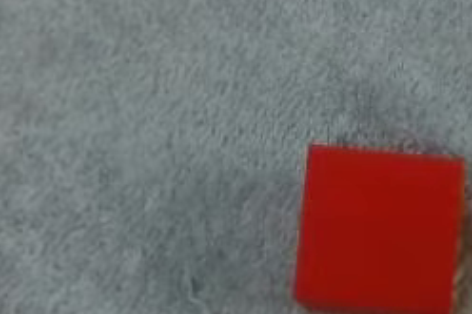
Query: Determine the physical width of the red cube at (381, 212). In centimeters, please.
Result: approximately 3.9 cm
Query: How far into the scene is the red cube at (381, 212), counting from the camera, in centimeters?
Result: approximately 28.6 cm
